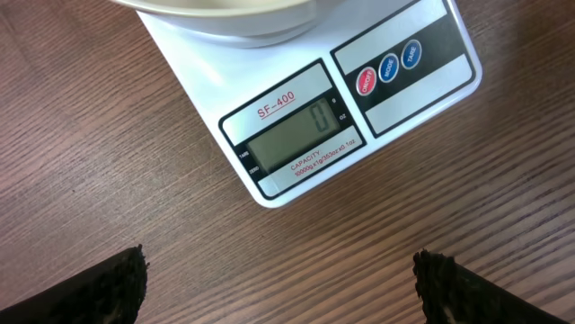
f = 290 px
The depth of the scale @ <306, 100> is 16.2 centimetres.
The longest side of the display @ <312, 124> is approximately 5.0 centimetres.
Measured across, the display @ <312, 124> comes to 1.9 centimetres.
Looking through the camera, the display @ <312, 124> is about 16.5 centimetres away.
